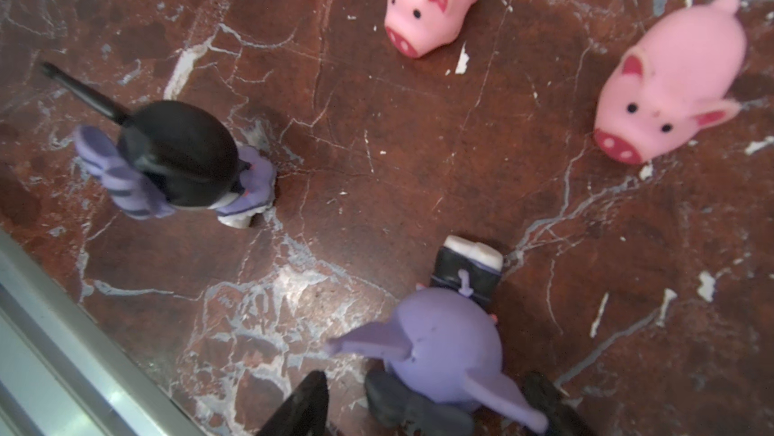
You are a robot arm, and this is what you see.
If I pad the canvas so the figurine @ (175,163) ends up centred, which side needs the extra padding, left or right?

Left.

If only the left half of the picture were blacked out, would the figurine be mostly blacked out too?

Yes.

